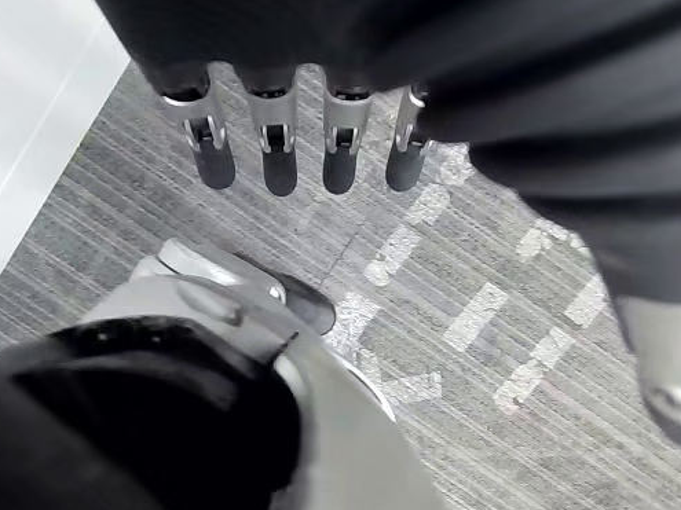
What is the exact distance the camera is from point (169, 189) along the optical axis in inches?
33.29

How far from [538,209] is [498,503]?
2.837 feet

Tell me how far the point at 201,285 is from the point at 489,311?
652 millimetres

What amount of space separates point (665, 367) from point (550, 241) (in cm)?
70.3

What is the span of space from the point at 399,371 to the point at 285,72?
2.483 ft

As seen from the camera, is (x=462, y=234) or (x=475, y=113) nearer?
(x=475, y=113)

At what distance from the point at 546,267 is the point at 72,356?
0.775 meters

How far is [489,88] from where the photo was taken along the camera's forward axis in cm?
6.3

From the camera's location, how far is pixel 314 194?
0.808 m

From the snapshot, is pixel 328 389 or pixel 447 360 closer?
pixel 328 389

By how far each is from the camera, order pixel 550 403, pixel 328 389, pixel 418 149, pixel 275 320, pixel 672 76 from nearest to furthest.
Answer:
pixel 672 76
pixel 328 389
pixel 418 149
pixel 275 320
pixel 550 403

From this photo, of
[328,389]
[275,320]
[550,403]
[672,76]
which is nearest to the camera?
[672,76]

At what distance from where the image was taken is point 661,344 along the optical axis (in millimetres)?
103

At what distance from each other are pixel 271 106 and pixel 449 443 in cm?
79.4

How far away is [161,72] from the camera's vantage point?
95mm

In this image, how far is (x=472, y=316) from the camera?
77.1 cm

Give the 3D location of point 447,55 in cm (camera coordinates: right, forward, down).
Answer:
(1.6, 6.1, -3.0)

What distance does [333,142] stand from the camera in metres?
0.160

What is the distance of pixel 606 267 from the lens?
0.317 ft

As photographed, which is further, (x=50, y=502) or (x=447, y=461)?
(x=447, y=461)

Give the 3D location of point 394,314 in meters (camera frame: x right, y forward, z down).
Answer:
(0.101, 0.792, 0.109)

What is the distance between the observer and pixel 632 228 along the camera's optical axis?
0.076 meters

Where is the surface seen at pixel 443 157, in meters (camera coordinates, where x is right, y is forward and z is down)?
(0.192, 0.772, -0.183)
